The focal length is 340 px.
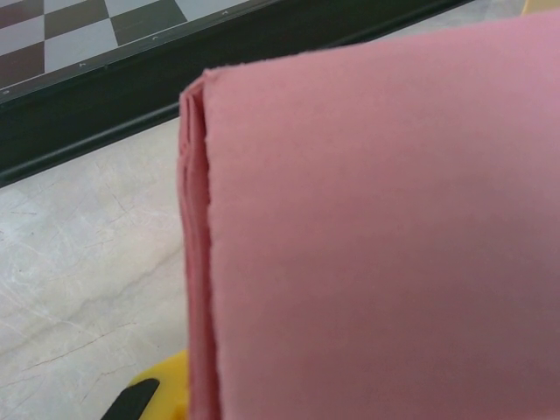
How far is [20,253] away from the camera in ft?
0.533

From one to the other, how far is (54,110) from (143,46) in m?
0.057

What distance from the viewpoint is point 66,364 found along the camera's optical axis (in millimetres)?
128

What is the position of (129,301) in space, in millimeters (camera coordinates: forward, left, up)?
(139, 60, -37)

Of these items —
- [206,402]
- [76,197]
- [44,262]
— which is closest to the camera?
[206,402]

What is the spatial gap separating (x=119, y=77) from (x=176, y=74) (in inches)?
1.16

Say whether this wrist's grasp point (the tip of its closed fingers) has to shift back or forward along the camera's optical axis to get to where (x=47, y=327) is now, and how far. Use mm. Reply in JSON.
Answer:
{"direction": "forward", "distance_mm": 45}

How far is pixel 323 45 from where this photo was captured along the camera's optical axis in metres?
0.212

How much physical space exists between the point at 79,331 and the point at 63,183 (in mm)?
90

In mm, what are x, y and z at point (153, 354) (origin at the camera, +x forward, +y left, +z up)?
(126, 45, -53)

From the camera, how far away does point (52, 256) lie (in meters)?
0.159

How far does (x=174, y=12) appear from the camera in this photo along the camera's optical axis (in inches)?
7.66

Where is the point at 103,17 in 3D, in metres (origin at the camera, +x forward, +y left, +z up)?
(0.206, 0.104, 0.118)

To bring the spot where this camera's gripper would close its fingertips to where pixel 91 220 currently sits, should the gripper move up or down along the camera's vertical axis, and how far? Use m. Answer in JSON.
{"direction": "up", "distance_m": 0.030}

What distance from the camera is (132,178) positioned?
180 millimetres

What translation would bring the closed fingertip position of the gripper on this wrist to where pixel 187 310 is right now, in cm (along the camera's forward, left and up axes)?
(3.9, 3.4, -0.3)

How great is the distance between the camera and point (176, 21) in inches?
7.42

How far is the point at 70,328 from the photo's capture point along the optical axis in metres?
0.136

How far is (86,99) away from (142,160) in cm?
4.2

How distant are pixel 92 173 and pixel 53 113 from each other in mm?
36

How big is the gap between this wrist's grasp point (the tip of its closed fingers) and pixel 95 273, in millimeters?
98

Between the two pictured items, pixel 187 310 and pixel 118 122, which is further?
pixel 118 122

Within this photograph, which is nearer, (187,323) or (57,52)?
(187,323)

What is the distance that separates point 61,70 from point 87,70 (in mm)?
16

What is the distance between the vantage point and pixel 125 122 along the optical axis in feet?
0.649

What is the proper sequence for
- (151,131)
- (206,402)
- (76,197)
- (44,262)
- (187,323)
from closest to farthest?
1. (206,402)
2. (187,323)
3. (44,262)
4. (76,197)
5. (151,131)
